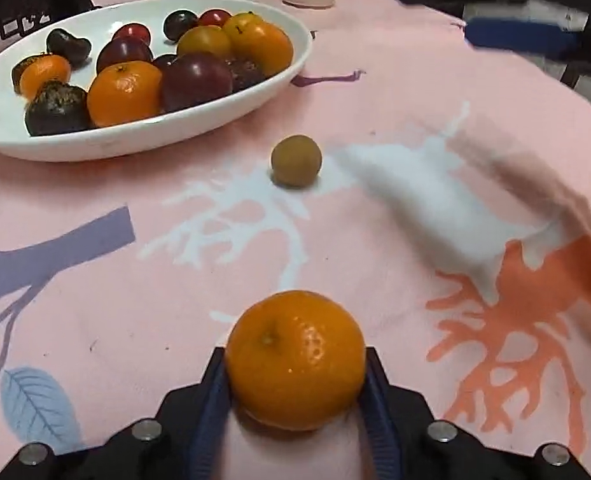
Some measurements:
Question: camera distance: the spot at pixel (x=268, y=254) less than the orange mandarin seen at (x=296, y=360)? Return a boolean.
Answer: false

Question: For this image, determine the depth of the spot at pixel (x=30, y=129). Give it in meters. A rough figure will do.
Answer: 0.18 meters.

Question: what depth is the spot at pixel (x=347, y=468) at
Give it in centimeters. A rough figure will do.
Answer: It's 11 centimeters away.

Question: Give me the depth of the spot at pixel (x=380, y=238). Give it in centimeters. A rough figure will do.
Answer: I'd say 17 centimeters.

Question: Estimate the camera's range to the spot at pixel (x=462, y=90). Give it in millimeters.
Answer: Estimated at 282 millimeters.

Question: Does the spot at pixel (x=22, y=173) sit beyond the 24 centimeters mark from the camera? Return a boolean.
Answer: false

